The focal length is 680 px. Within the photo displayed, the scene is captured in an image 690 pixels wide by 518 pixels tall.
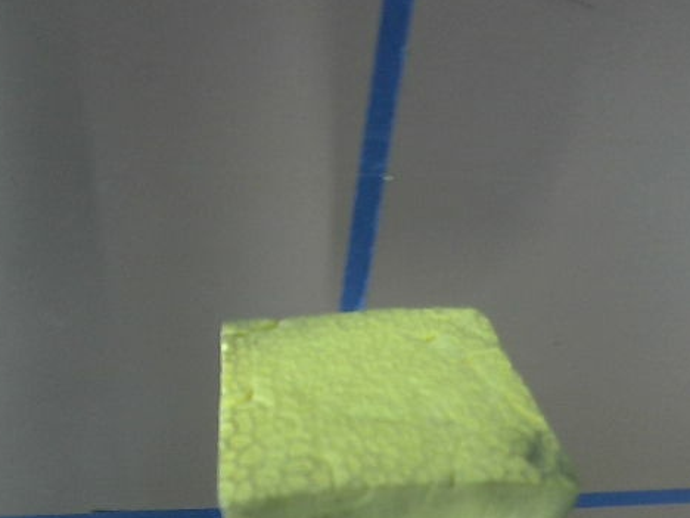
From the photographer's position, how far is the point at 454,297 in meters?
0.272

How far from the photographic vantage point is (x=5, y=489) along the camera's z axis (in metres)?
0.278

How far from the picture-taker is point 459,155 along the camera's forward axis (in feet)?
0.805

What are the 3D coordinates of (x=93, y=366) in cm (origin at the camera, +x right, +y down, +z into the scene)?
(-9.7, 4.2, 25.9)

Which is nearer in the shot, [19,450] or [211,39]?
[211,39]

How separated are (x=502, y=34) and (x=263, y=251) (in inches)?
4.33

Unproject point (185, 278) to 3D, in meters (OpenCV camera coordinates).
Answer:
(-0.059, 0.007, 0.249)

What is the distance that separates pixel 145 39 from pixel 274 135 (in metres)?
0.050

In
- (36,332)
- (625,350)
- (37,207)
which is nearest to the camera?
(37,207)

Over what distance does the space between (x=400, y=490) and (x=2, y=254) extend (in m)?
0.183

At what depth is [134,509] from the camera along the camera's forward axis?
0.964ft

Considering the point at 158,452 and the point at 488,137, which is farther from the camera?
the point at 158,452

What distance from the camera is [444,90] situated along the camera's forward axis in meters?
0.235

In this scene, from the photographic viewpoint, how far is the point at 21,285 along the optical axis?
0.240m

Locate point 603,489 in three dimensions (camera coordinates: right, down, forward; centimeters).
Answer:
(12.6, 11.2, 33.3)

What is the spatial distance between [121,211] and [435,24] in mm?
122

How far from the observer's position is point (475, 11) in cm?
22.5

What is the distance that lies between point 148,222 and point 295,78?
71mm

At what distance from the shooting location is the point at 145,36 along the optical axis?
21.1 cm

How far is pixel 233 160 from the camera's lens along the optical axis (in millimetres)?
233

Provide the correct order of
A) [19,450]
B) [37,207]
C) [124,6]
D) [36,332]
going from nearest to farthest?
[124,6] → [37,207] → [36,332] → [19,450]

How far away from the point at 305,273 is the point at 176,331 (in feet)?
0.179

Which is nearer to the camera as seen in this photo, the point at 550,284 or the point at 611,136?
the point at 611,136
